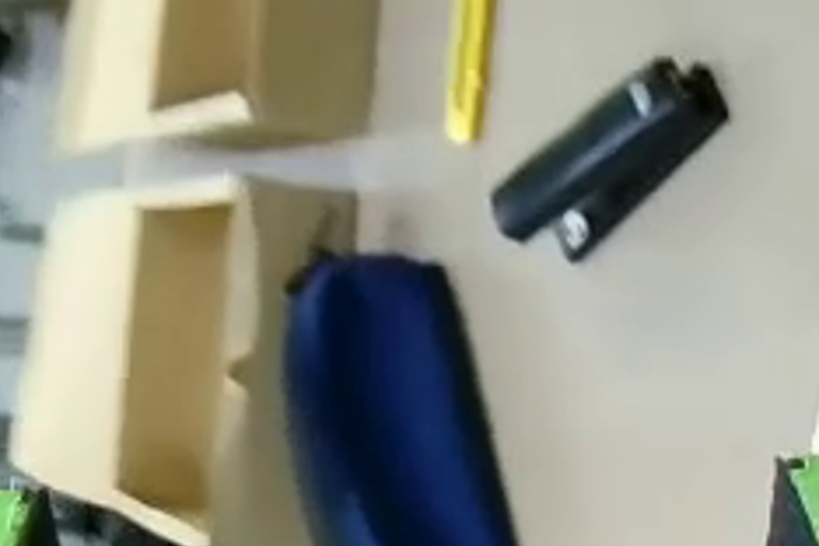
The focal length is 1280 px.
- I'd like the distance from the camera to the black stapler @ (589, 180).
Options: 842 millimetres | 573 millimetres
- 573 millimetres
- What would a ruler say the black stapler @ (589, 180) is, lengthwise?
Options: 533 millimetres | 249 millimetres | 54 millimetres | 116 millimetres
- 116 millimetres
